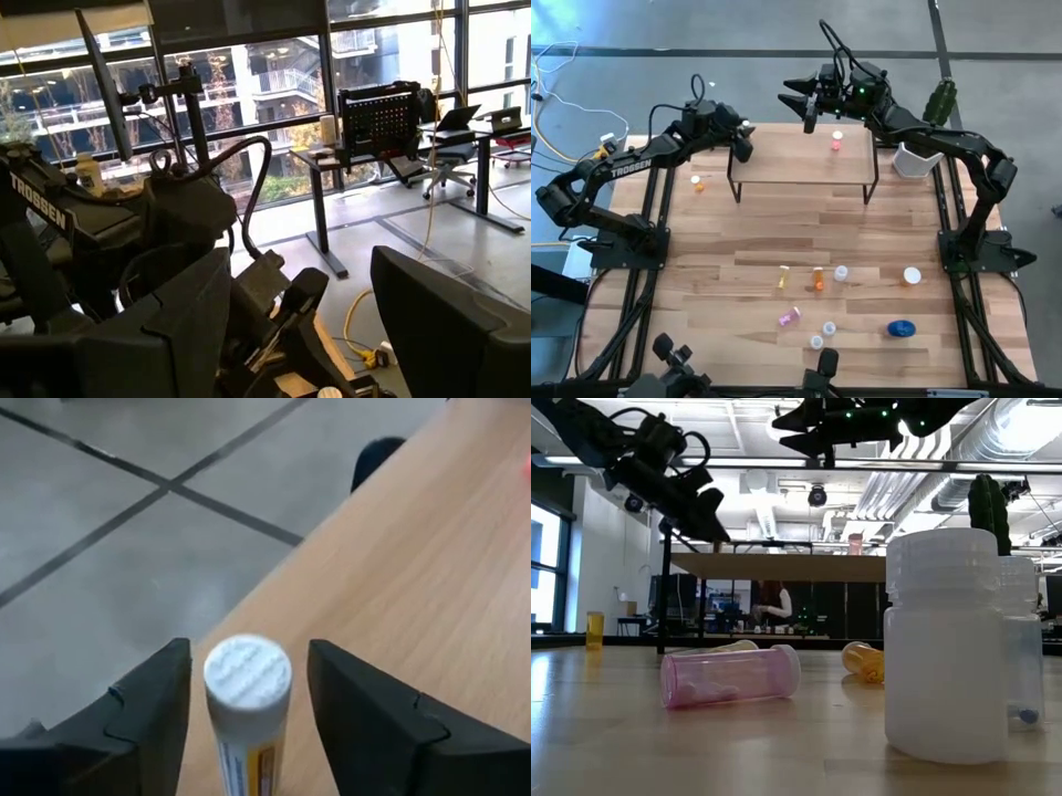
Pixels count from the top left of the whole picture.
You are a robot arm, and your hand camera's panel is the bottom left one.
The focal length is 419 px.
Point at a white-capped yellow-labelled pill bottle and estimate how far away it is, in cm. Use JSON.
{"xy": [247, 718], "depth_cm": 8.3}
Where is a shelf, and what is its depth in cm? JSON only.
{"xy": [450, 584], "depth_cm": 19.3}
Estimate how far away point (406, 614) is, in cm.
18.3
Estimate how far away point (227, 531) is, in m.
1.80
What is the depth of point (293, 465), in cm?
212.3
